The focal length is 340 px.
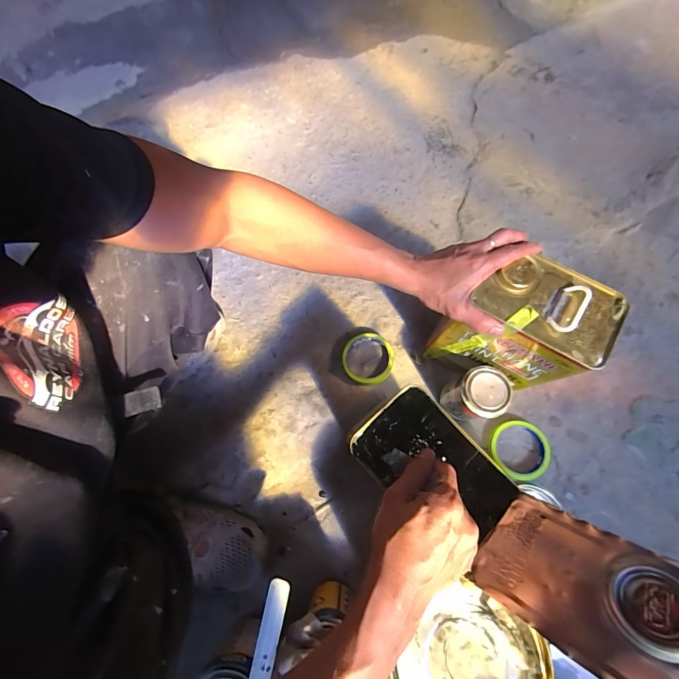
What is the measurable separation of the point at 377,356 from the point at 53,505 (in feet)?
1.622

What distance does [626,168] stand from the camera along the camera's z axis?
0.801 meters

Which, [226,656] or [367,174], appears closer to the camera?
[226,656]

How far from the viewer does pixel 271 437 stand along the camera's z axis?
608mm

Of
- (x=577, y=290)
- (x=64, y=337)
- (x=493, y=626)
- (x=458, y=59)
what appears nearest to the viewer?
(x=64, y=337)

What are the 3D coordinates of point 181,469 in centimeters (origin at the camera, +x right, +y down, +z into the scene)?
(-27.4, 22.6, 59.8)

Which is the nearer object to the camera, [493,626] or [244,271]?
[493,626]

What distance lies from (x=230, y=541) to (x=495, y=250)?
564 millimetres

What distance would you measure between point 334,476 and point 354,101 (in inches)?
40.41

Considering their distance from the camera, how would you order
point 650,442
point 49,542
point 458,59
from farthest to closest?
point 458,59 → point 650,442 → point 49,542

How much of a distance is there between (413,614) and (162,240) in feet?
1.152

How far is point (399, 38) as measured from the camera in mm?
1167

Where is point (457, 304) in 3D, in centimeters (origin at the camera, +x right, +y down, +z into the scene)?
(14.1, -4.1, 41.0)

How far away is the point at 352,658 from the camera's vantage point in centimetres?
23.9

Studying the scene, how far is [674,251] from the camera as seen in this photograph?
71.7cm

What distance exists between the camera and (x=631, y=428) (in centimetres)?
61.3

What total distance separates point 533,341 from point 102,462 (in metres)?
0.458

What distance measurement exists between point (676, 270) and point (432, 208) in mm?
509

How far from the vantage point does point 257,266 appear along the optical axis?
2.475 ft

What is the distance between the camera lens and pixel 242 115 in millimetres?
1012

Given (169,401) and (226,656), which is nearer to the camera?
(226,656)

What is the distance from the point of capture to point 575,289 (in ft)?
1.345

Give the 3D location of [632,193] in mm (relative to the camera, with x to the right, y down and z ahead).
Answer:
(646, -323, 758)
